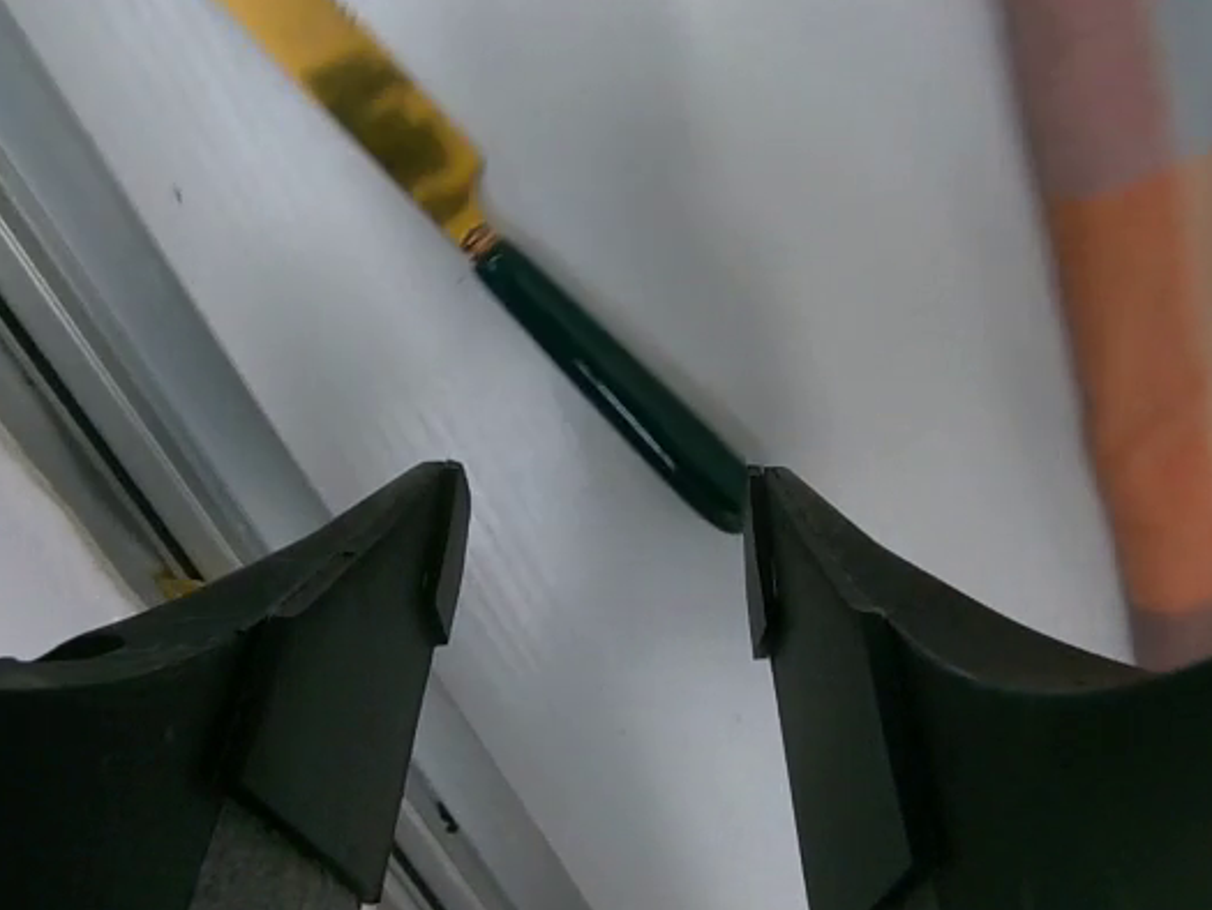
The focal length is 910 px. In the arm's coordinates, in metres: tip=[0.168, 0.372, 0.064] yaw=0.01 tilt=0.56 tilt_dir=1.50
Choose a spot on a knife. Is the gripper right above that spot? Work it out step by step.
Knife: at (435, 178)
Spot straight below the gripper: (600, 402)
Gap right in the picture ≈ -0.032 m
Gap up in the picture ≈ 0.045 m
Picture right, in the arm's axes = (cos(yaw), sin(yaw)) = (cos(0.01), sin(0.01)) = (1.000, 0.010)
Picture up, in the arm's axes = (-sin(yaw), cos(yaw)) = (-0.010, 1.000)
Move = gap right × picture right + gap up × picture up = -0.032 × (1.000, 0.010) + 0.045 × (-0.010, 1.000) = (-0.032, 0.045) m
New position = tip + move = (0.168, 0.372) + (-0.032, 0.045) = (0.136, 0.417) m
Distance to move = √((-0.032)² + 0.045²) = 0.055 m
Lined up (within 0.02 m)? 0.055 ≥ 0.02, so no
